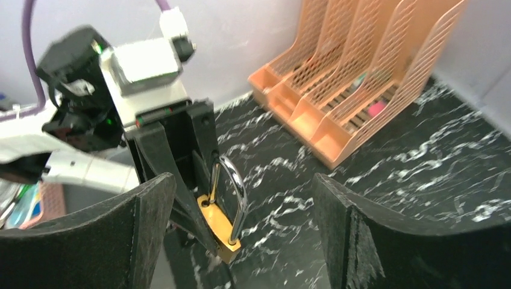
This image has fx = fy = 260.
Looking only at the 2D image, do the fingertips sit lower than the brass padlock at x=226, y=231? no
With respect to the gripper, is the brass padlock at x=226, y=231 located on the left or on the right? left
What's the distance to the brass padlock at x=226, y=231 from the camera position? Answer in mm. roughly 219 mm
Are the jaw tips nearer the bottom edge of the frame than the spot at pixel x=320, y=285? no
